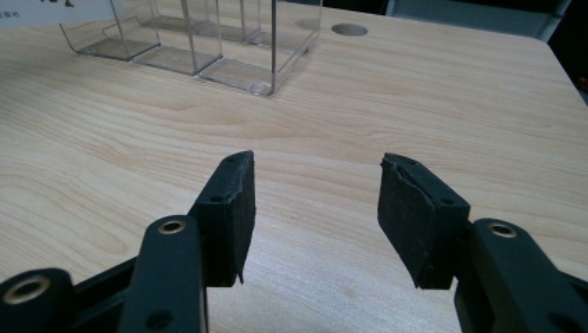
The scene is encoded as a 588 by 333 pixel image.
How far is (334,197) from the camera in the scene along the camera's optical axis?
0.187 meters

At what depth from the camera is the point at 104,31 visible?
0.369 meters

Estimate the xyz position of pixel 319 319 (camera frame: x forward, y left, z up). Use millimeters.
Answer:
(134, -12, -68)

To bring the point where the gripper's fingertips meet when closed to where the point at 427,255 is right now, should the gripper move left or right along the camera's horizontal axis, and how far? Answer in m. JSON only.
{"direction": "right", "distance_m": 0.025}

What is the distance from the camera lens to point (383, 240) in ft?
0.541

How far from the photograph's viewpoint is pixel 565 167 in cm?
21.5

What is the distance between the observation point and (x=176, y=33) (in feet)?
1.231

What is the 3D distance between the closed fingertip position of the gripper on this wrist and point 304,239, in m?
0.061

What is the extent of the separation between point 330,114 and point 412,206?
0.181 metres

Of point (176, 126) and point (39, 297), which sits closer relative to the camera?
point (39, 297)

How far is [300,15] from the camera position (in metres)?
0.280

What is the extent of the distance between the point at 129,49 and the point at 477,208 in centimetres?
33.8

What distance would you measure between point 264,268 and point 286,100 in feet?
0.530

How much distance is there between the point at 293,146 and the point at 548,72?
12.41 inches

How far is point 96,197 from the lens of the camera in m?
0.180

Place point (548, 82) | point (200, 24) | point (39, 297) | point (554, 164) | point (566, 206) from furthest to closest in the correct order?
point (548, 82)
point (200, 24)
point (554, 164)
point (566, 206)
point (39, 297)

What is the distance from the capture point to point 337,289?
14.4cm

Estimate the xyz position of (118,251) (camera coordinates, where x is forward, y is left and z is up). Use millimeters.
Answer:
(155, 90, -44)

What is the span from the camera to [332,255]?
0.515ft

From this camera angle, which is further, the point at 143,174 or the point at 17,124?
the point at 17,124

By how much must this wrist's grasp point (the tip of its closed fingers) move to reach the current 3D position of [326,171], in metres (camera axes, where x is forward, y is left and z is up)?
(0.092, -0.013, 0.003)

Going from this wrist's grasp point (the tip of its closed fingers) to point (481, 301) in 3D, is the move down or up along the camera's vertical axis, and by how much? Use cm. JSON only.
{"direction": "down", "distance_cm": 2.2}

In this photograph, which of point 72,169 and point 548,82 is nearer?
point 72,169

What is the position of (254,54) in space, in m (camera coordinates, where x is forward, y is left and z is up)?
(0.337, 0.044, 0.125)

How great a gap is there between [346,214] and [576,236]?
13.1cm

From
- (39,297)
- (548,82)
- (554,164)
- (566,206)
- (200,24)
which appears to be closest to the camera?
(39,297)

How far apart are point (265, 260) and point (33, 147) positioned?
0.621 ft
